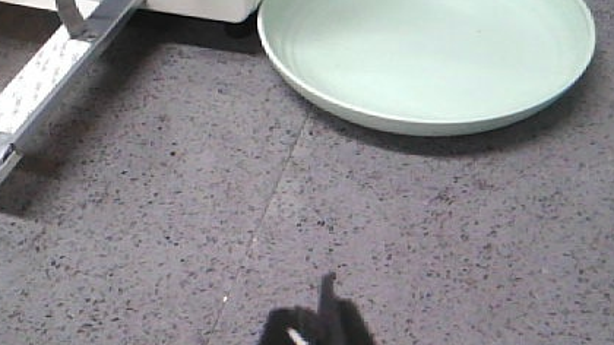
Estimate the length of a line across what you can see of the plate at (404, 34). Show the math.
Actual span ≈ 19.0 cm
Opposite edges: (260, 35), (594, 35)
Span in the image = 594 - 260 = 334 px
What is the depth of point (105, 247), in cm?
34.2
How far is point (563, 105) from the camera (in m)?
0.409
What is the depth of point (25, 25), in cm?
47.6
